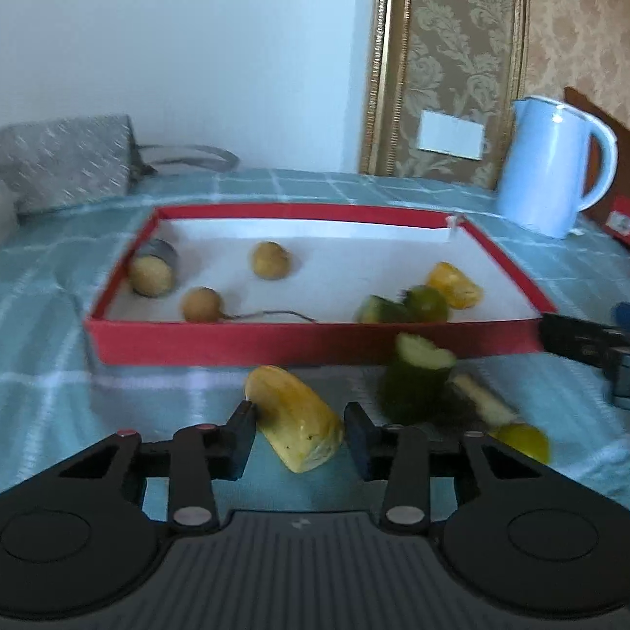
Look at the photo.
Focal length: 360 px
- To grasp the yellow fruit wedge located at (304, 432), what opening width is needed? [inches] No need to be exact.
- 1 in
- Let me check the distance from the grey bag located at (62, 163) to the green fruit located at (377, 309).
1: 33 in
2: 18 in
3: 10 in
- 2
